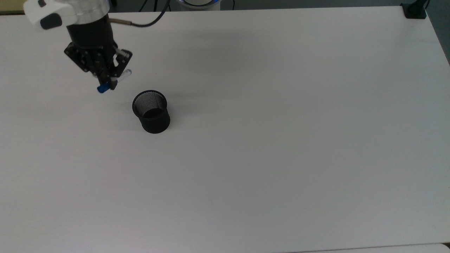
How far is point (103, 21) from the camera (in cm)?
54.5
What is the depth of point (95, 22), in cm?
54.1
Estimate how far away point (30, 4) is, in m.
0.496
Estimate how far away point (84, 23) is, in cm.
54.2
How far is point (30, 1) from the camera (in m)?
0.501
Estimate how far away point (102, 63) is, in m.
0.614
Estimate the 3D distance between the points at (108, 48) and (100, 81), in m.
0.105
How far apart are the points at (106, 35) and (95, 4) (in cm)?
6.8
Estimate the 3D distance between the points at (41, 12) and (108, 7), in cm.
10.4
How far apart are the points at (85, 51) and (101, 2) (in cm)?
11.7
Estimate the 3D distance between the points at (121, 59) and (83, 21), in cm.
10.4
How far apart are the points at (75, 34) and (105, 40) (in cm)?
5.0
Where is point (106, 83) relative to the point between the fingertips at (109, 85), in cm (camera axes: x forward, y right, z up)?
0.0, -0.6, 0.5
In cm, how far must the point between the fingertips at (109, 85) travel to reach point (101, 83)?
2.0
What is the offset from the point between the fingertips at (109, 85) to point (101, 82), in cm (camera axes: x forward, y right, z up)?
-1.8, -1.1, 0.4
